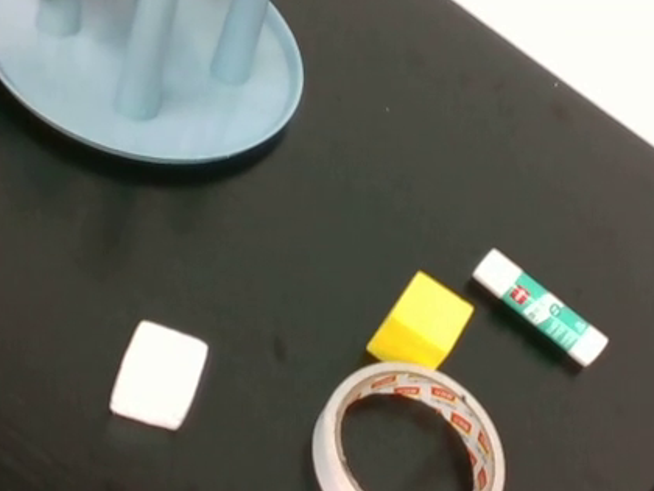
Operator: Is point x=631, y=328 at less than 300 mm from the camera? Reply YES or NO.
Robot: NO
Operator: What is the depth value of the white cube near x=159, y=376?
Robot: Roughly 42.1 cm from the viewpoint.
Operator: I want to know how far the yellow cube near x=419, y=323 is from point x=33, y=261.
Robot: The distance is about 19.3 cm.
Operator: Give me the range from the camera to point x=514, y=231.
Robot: Looks like 59.2 cm.
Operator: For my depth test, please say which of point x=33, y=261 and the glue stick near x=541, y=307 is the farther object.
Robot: The more distant is the glue stick near x=541, y=307.
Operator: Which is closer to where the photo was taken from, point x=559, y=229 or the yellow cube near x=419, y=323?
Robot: That would be the yellow cube near x=419, y=323.
